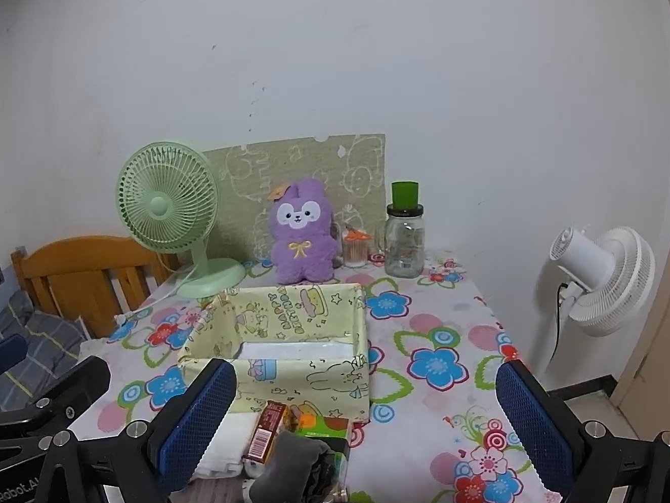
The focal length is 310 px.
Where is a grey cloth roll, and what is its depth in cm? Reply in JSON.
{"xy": [293, 465], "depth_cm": 20.0}
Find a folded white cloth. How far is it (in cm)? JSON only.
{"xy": [224, 445], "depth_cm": 23.7}
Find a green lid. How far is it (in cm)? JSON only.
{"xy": [406, 196], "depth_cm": 56.6}
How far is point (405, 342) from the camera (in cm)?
44.1
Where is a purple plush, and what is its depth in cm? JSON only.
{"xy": [303, 232], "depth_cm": 60.4}
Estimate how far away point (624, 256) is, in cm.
53.6
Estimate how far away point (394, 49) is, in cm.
55.2
